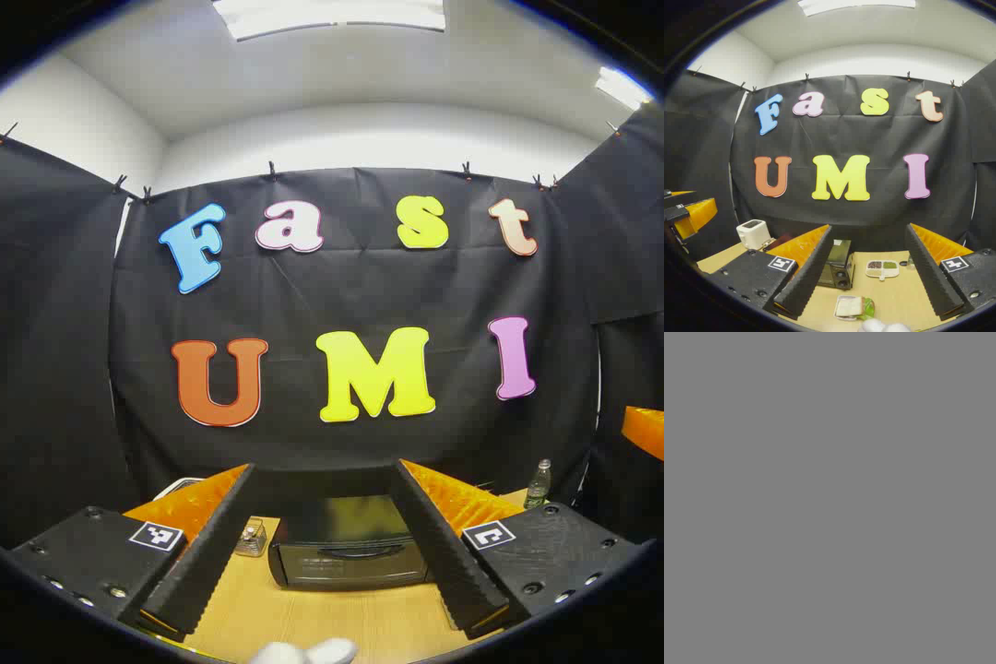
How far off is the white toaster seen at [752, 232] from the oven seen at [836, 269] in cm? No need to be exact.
57cm
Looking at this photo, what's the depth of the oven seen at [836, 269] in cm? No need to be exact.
38cm
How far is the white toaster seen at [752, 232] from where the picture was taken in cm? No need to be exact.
69cm
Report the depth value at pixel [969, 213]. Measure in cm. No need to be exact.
56cm
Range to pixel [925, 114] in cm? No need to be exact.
74cm
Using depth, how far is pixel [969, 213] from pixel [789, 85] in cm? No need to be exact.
167cm
